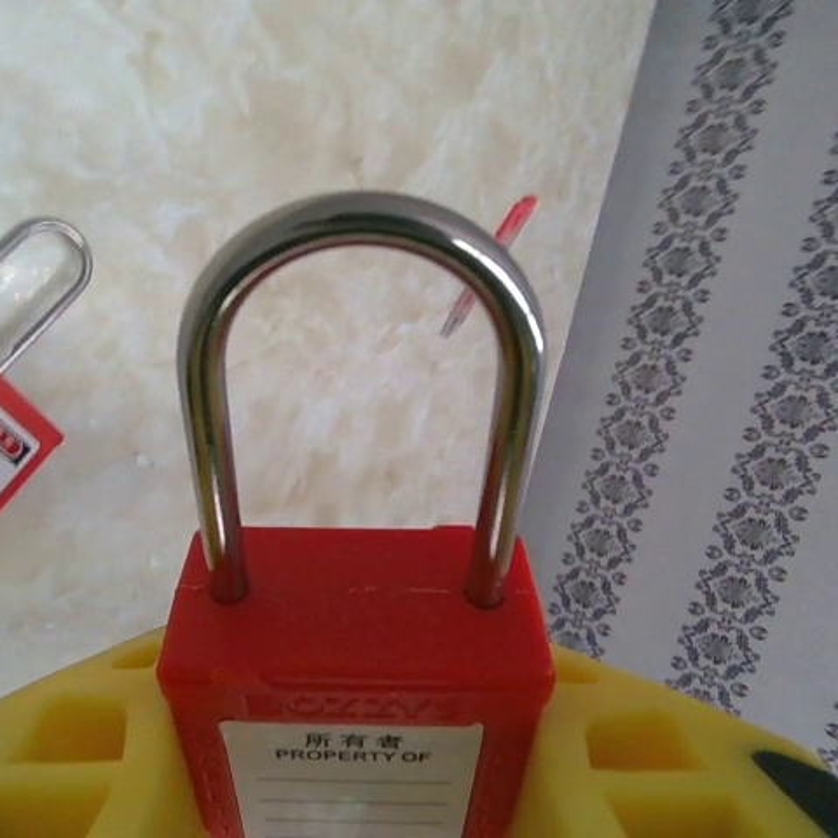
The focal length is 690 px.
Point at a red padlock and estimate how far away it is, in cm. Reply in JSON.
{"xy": [357, 693], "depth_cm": 6.6}
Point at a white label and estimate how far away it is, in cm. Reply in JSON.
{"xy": [360, 781], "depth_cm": 7.4}
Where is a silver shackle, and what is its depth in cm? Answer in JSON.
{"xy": [341, 219], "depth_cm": 5.1}
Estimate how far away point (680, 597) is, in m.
0.682
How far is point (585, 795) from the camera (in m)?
0.056
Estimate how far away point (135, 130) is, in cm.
26.4
